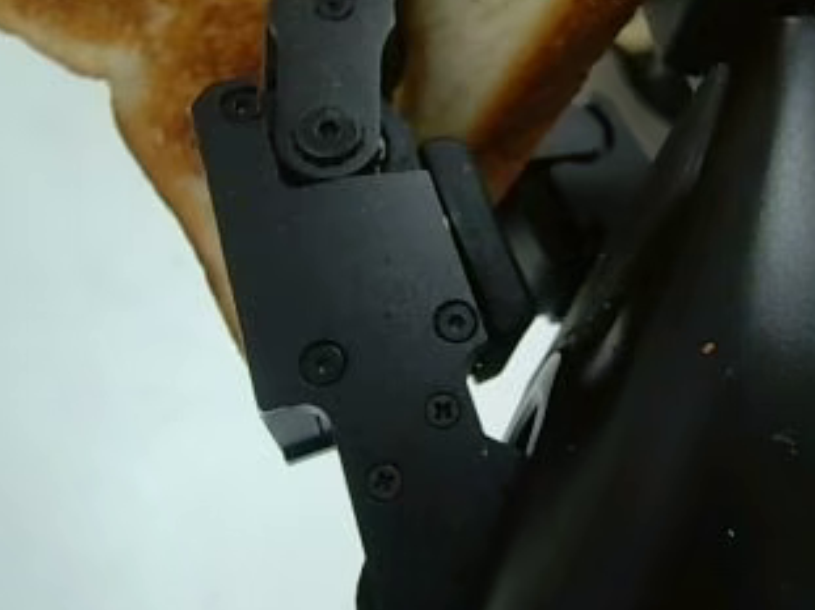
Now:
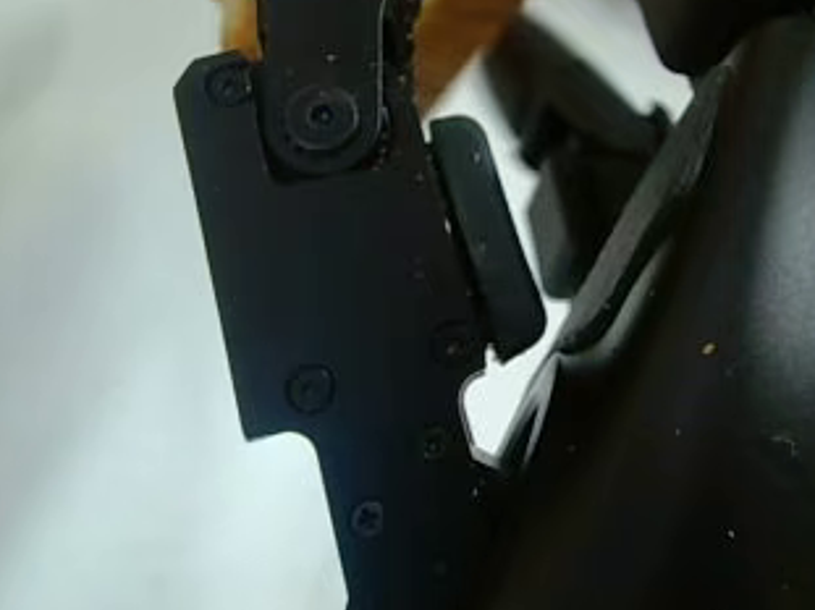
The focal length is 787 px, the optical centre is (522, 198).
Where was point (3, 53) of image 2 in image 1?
out of view
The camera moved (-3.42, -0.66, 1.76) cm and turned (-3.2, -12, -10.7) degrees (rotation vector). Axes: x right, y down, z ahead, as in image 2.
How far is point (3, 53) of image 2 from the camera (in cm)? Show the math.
Same point in image 1: out of view, so can't triangulate
Estimated depth ≈ 21.7 cm
